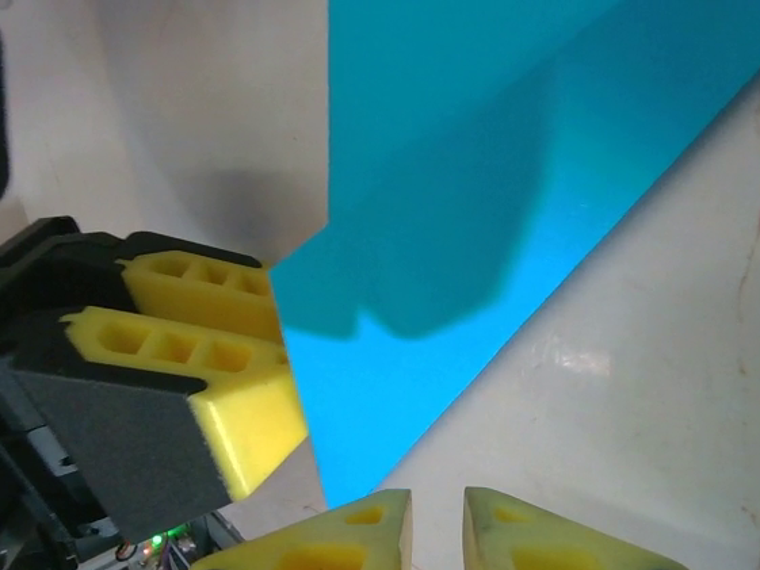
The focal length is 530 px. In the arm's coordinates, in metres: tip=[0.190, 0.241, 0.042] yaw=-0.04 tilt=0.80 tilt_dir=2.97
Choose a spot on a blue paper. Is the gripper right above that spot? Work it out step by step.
Blue paper: at (501, 129)
Where the gripper would land: (542, 443)
Gap right in the image ≈ -0.011 m
Gap up in the image ≈ 0.063 m
Image right, in the arm's axes = (cos(yaw), sin(yaw)) = (cos(-0.04), sin(-0.04)) = (0.999, -0.040)
Image up, in the arm's axes = (-sin(yaw), cos(yaw)) = (0.040, 0.999)
Move = gap right × image right + gap up × image up = -0.011 × (0.999, -0.040) + 0.063 × (0.040, 0.999) = (-0.008, 0.063) m
Target = tip + move = (0.190, 0.241) + (-0.008, 0.063) = (0.182, 0.304) m
Distance to move = √((-0.008)² + 0.063²) = 0.064 m
Lined up (within 0.02 m)? 0.064 ≥ 0.02, so no
